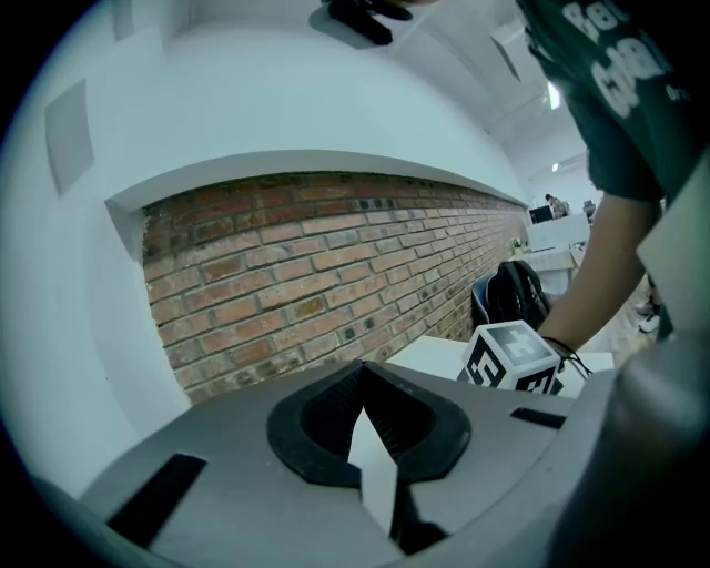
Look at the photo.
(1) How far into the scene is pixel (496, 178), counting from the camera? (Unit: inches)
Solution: 47.7 inches
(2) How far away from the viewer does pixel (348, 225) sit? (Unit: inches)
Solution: 22.5 inches
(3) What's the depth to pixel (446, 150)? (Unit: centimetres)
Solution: 75.0 centimetres
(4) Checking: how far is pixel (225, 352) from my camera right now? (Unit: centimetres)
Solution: 34.9 centimetres
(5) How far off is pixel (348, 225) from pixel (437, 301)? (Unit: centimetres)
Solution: 51.5 centimetres
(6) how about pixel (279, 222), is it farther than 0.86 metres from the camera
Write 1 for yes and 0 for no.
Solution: 0
